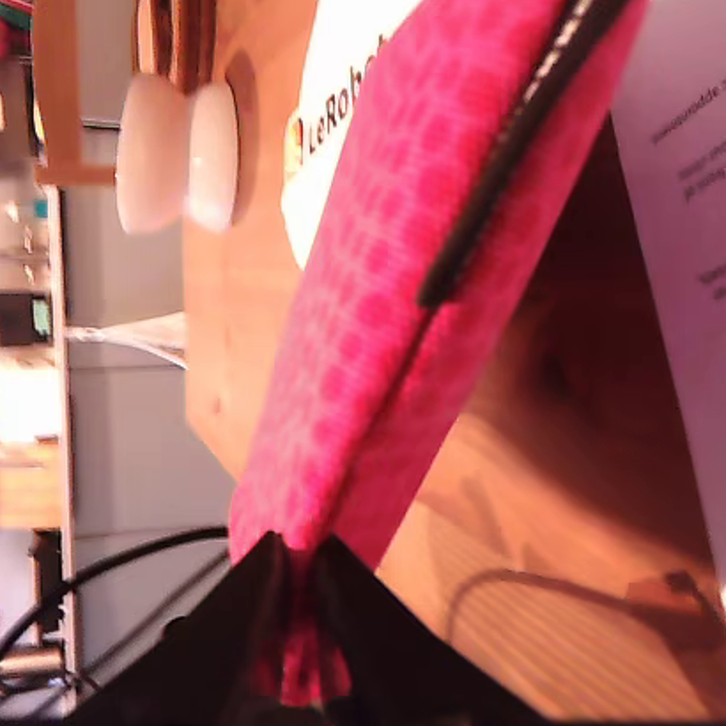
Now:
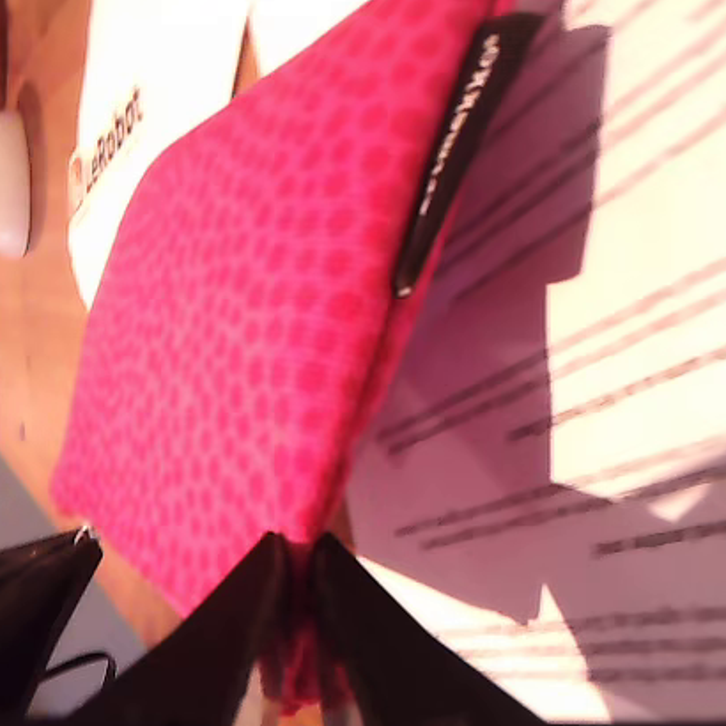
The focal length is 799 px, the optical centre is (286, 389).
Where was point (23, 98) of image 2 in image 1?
[232, 69]
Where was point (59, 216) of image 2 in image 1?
[271, 185]
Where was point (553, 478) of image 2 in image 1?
out of view
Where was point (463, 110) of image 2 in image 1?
moved
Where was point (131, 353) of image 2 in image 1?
hidden
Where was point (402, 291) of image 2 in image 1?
moved
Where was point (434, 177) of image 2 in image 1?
moved
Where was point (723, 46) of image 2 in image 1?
out of view
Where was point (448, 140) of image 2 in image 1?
moved
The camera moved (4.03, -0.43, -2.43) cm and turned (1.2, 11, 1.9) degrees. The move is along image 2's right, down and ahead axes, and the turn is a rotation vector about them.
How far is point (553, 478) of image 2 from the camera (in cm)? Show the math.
Same point in image 1: out of view, so can't triangulate
Estimated depth ≈ 15.7 cm
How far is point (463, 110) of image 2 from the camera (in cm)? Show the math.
Same point in image 1: it moved, so can't triangulate
Estimated depth ≈ 12.9 cm
